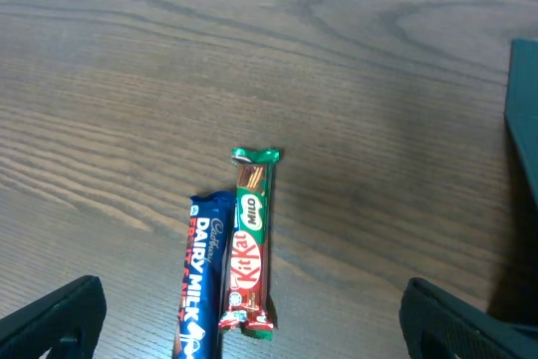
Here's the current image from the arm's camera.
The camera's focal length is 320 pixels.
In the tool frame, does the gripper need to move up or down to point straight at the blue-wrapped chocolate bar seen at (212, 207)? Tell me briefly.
The gripper should go down.
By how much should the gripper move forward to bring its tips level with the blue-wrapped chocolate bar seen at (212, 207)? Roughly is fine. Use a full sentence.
The fingertips would draw level with the blue-wrapped chocolate bar seen at (212, 207) after a forward move of 14 centimetres.
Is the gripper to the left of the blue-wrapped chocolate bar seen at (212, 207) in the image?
no
